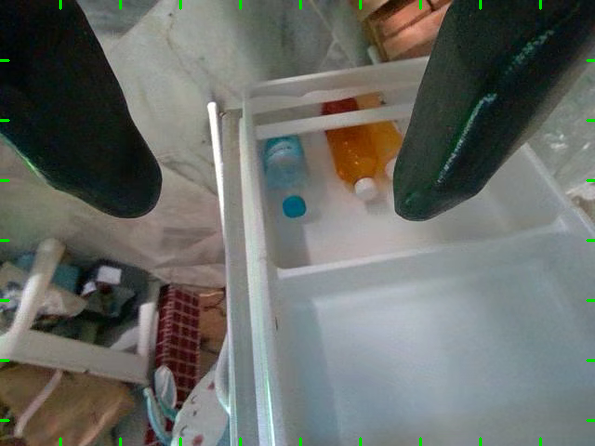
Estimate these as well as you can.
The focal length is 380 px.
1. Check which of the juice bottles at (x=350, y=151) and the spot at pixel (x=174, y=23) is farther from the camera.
The spot at pixel (x=174, y=23)
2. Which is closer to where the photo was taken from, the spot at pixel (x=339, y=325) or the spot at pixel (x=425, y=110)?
The spot at pixel (x=425, y=110)
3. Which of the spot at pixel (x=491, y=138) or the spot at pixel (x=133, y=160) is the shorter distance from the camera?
The spot at pixel (x=491, y=138)
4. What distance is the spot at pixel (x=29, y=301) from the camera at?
1.123 meters
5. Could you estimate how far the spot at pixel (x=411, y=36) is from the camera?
0.703 meters
